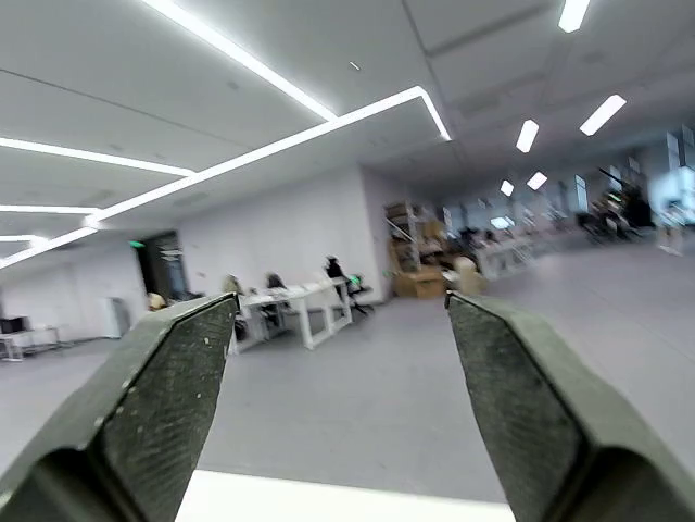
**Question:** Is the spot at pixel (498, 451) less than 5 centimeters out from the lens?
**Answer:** no

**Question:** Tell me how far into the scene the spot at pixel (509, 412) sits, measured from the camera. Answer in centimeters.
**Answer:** 6.8 centimeters

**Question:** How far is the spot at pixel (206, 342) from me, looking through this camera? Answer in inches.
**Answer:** 3.2 inches

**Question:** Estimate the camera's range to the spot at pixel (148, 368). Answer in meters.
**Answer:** 0.061 meters

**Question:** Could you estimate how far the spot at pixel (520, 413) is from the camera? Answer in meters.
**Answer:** 0.064 meters

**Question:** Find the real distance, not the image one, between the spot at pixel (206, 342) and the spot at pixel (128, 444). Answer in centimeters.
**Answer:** 2.8 centimeters

